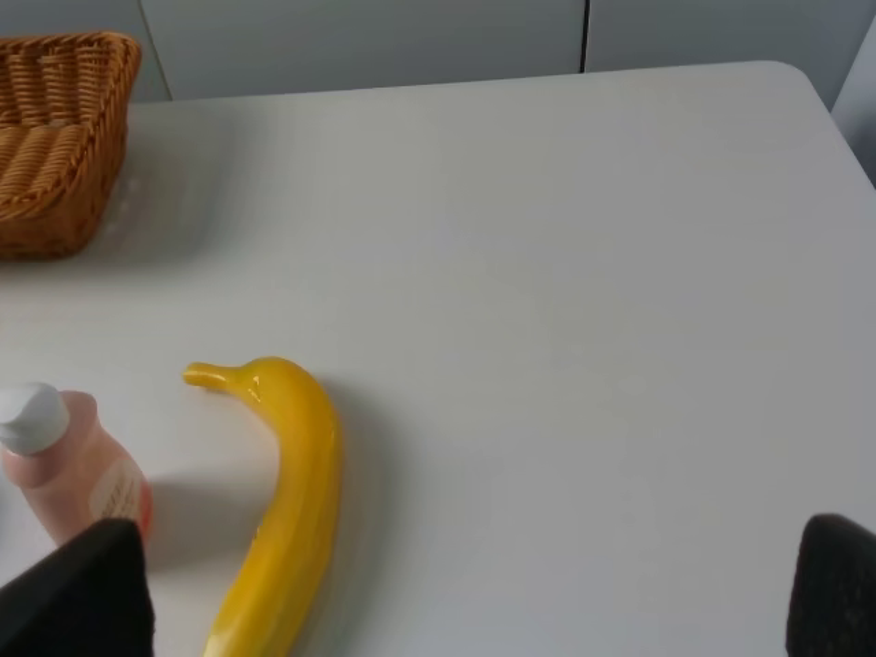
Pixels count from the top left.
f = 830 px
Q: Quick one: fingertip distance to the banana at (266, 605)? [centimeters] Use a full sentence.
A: The distance separating the banana at (266, 605) from the fingertips is 25.7 centimeters.
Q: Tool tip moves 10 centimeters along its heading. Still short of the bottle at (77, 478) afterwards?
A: yes
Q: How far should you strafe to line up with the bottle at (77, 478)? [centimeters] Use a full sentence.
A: Seen from the wrist camera, the bottle at (77, 478) is offset from the fingertips by 14.8 centimeters to the left.
